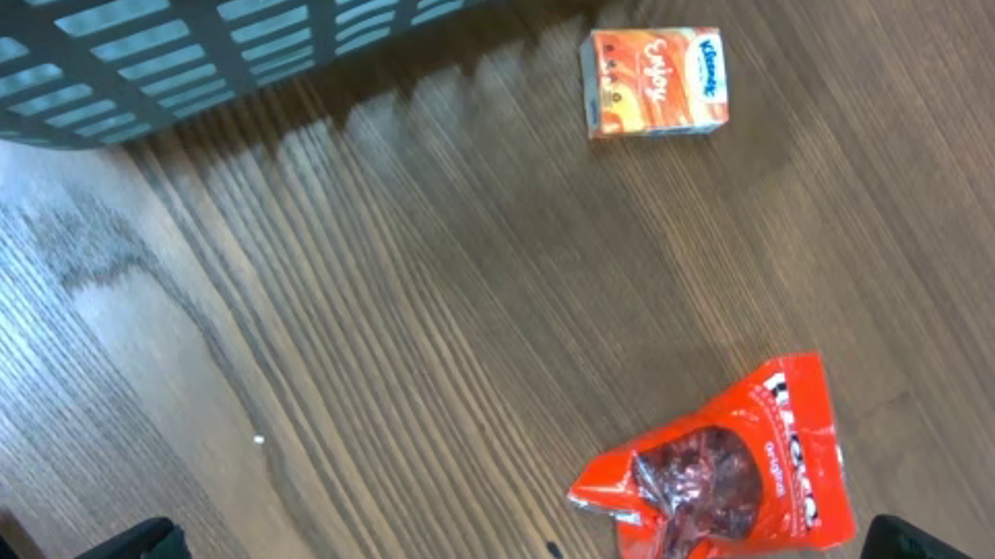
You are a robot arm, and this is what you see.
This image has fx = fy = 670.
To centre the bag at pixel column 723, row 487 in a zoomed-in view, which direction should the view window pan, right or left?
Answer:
right
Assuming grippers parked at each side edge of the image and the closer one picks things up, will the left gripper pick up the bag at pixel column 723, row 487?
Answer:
no
